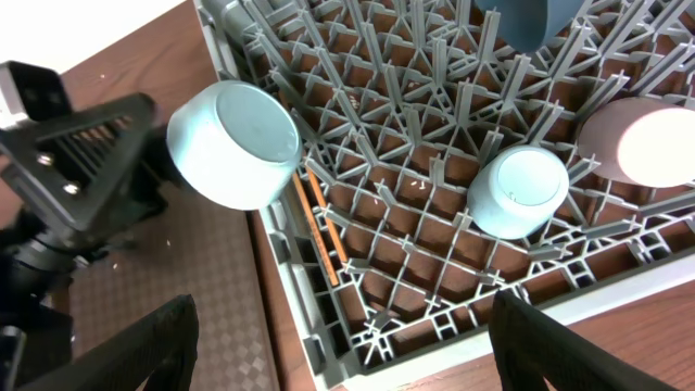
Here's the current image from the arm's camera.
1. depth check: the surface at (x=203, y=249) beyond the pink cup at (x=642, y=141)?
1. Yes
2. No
1.
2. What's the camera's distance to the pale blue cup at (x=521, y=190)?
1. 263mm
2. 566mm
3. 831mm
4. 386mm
1.
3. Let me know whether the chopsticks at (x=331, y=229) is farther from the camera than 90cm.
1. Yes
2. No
2.
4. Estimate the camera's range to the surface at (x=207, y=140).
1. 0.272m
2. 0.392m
1.
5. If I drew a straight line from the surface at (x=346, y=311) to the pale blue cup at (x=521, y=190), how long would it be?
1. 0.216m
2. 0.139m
1.
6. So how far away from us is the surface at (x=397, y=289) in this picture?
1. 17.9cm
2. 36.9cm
2.
